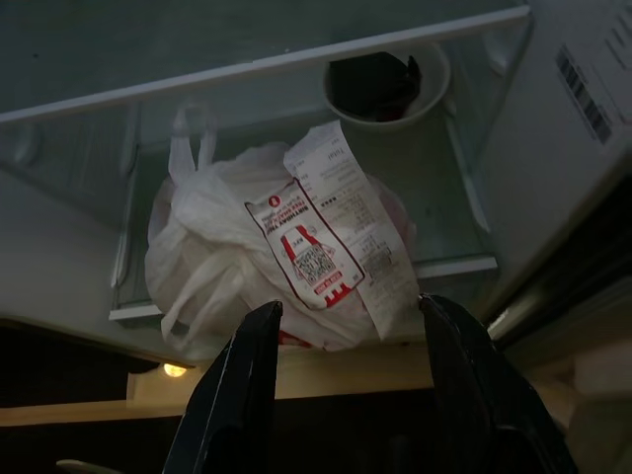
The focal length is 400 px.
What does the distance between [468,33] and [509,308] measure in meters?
0.337

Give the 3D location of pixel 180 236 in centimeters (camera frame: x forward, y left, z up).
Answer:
(29.3, 9.8, -0.2)

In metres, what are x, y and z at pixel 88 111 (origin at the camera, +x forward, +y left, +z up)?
(0.316, 0.180, 0.098)

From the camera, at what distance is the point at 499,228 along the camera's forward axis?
1.329 ft

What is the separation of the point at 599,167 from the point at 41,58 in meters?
0.427

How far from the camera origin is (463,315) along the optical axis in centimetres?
9.3

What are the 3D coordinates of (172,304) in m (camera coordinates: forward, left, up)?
(0.330, 0.118, -0.060)

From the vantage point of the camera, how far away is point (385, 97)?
1.566 feet

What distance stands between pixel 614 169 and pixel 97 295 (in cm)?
50.7

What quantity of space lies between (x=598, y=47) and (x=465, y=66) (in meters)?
0.234

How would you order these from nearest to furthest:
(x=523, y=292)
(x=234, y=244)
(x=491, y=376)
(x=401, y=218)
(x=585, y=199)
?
(x=491, y=376) < (x=585, y=199) < (x=234, y=244) < (x=401, y=218) < (x=523, y=292)

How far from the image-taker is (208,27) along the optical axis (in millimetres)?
316

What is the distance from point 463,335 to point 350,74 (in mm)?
448

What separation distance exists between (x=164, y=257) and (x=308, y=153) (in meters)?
0.136

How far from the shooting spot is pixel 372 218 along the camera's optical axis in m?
0.322

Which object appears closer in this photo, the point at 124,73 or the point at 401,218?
the point at 124,73

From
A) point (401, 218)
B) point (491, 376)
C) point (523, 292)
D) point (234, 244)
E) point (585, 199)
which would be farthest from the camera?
point (523, 292)

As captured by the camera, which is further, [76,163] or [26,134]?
[76,163]

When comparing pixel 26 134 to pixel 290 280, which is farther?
pixel 26 134

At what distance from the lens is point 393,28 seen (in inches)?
11.22

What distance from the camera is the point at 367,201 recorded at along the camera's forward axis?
314 millimetres

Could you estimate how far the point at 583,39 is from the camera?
0.213m

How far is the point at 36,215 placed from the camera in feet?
1.333
